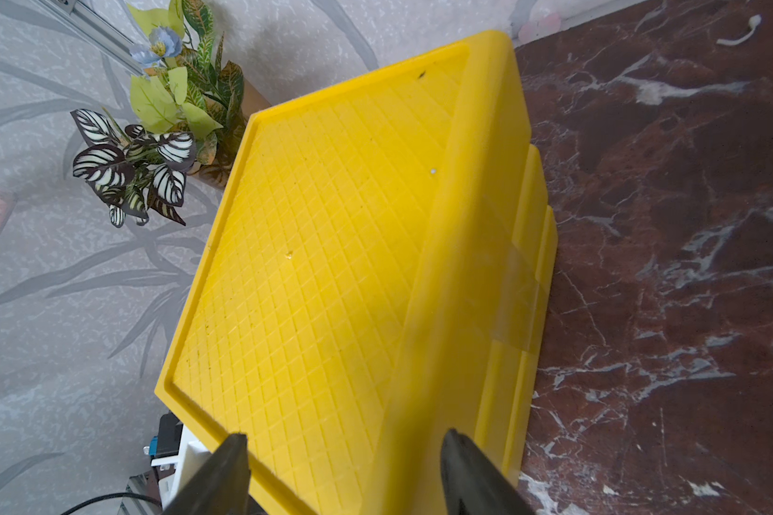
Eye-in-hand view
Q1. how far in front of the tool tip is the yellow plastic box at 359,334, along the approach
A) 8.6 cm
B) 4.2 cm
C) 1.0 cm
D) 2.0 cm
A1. B

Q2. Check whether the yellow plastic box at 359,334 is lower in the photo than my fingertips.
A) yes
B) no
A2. B

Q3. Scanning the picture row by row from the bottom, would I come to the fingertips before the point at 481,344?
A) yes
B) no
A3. A

